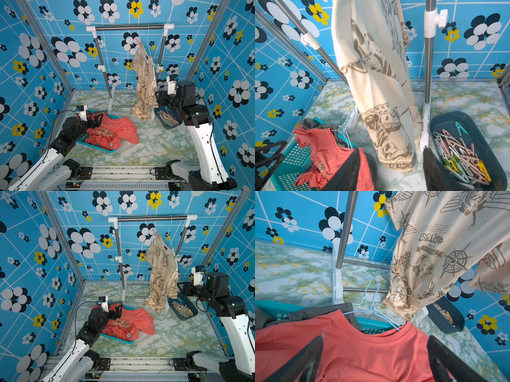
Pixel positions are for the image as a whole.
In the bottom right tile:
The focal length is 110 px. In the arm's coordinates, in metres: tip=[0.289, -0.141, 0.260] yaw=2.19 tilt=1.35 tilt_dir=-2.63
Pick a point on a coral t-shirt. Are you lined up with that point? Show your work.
Coral t-shirt: pixel (364, 348)
Spot straight below the gripper: (338, 374)
Offset right in the image ≈ 0.046 m
Offset up in the image ≈ 0.046 m
Image right, in the arm's axes = (cos(yaw), sin(yaw)) = (cos(2.19), sin(2.19)) = (-0.580, 0.814)
Image up, in the arm's axes = (-sin(yaw), cos(yaw)) = (-0.814, -0.580)
Move = offset right · image right + offset up · image up = 0.046 · (-0.580, 0.814) + 0.046 · (-0.814, -0.580) = (-0.064, 0.011) m
Goal = tip + move = (0.289, -0.141) + (-0.064, 0.011) = (0.225, -0.130) m
Distance to move = √((-0.064)² + 0.011²) = 0.065 m
Lined up (within 0.02 m)? 0.065 ≥ 0.02, so no
